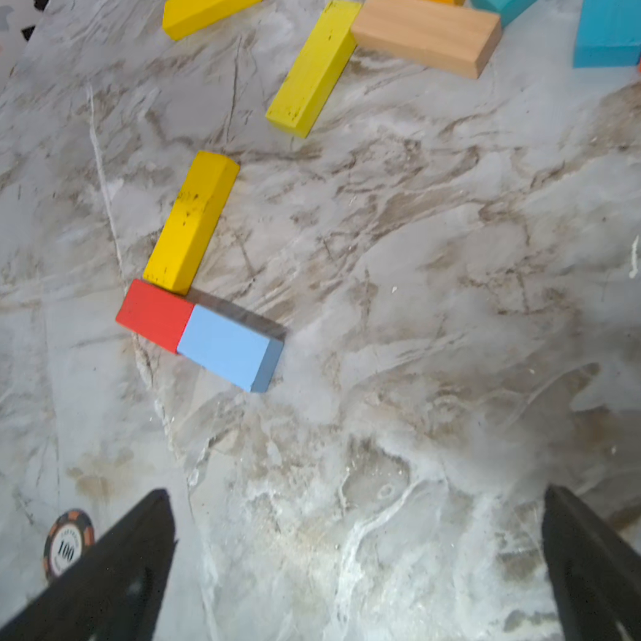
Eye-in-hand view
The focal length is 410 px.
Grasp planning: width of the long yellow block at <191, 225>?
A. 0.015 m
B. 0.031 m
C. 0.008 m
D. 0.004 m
B

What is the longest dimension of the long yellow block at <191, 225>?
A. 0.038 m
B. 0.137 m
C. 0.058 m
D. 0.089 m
D

